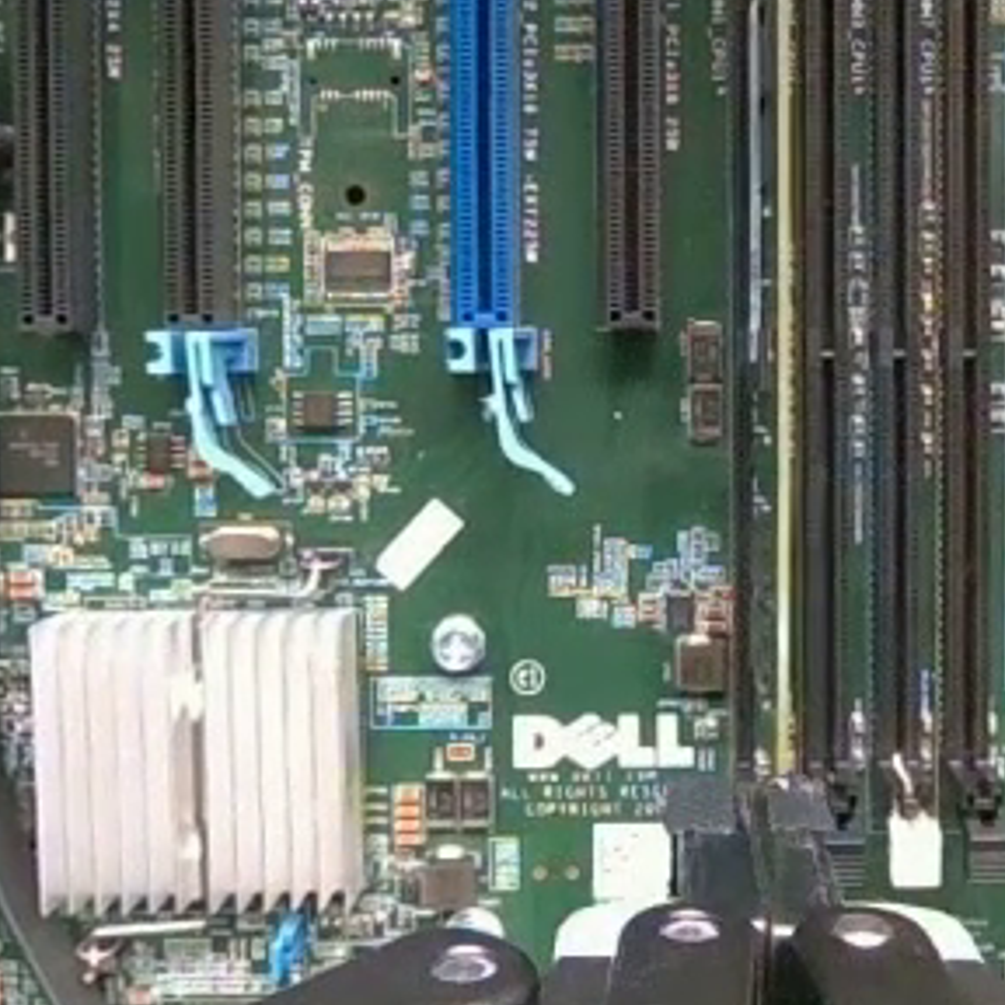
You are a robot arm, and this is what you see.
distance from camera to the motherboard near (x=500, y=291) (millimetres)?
Around 196 mm
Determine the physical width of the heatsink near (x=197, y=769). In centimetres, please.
Around 4.5 cm
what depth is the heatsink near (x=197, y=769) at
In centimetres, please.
Around 19.7 cm
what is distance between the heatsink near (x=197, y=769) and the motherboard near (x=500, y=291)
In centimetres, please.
Around 8.2 cm
